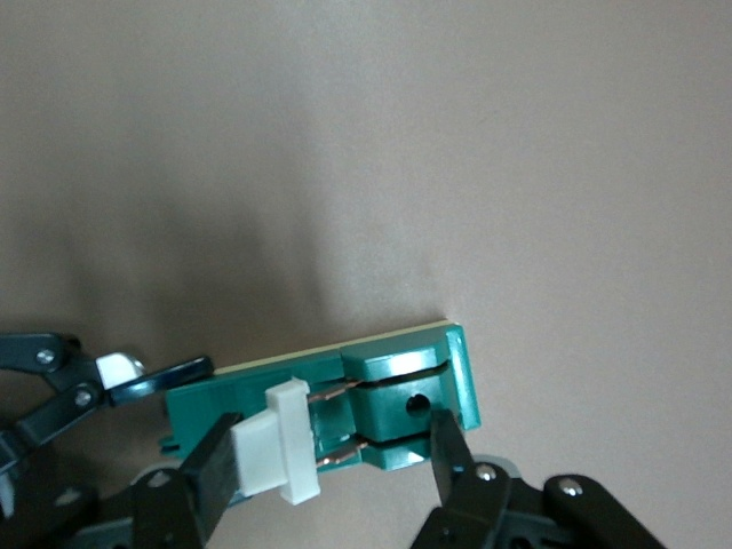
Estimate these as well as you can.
Input: Please tell me the depth of the surface at x=596, y=129 as seen from the camera. Roughly is fine.
Output: around 22 centimetres
Input: Estimate the camera's range to the thin metal strips near x=344, y=455. Roughly is fine.
Output: around 16 centimetres
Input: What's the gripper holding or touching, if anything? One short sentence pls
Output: It's touching a green plastic part with a white piece attached.
Input: Find the real distance, not the image one, between the thin metal strips near x=344, y=455 and the surface at x=231, y=477. Roughly is fine.
Output: around 4 centimetres
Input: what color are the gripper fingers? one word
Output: Black
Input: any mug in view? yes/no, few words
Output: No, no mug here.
